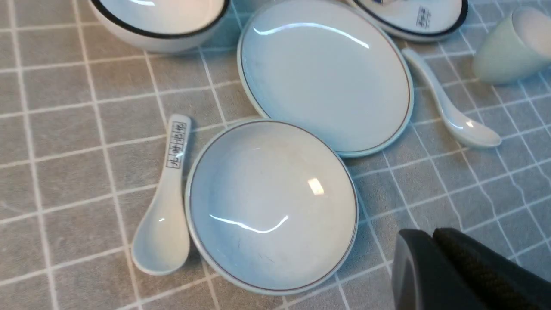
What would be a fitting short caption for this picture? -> Pale dishes and spoons laid out
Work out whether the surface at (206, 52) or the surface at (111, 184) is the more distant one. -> That's the surface at (206, 52).
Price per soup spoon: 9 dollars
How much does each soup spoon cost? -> Each soup spoon costs 9 dollars.
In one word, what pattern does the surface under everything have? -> Grid
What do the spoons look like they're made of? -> Glazed ceramic
